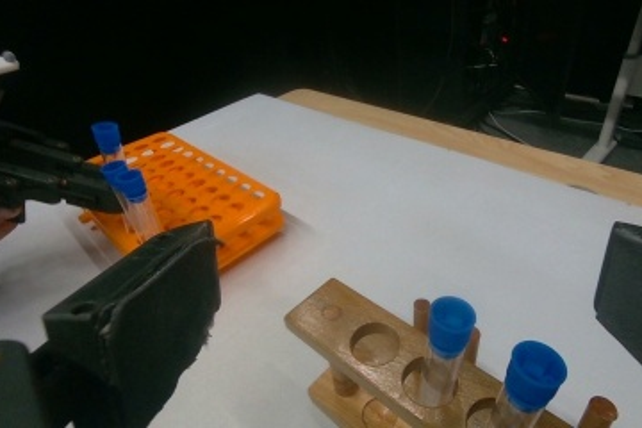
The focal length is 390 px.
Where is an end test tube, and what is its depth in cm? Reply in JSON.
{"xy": [452, 312], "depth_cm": 14.1}
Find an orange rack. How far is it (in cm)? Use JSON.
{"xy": [200, 191], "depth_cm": 36.6}
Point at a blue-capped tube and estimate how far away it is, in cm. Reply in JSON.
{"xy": [139, 213], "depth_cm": 27.3}
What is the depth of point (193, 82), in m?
1.245
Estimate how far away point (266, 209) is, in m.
0.340
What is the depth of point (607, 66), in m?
1.879
